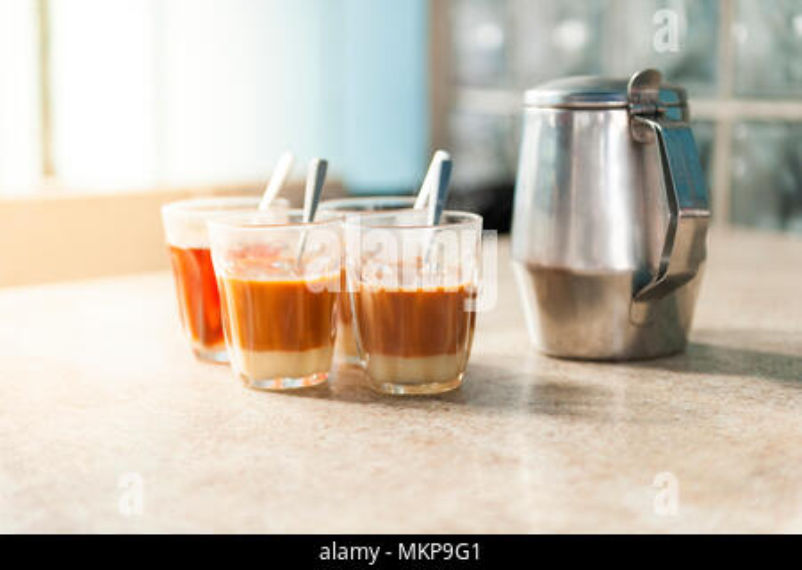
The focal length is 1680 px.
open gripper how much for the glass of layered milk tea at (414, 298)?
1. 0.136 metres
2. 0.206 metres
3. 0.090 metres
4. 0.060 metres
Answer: 4
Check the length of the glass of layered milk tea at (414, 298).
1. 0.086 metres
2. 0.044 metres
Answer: 1
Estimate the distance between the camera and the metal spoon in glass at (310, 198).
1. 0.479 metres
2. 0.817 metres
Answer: 2
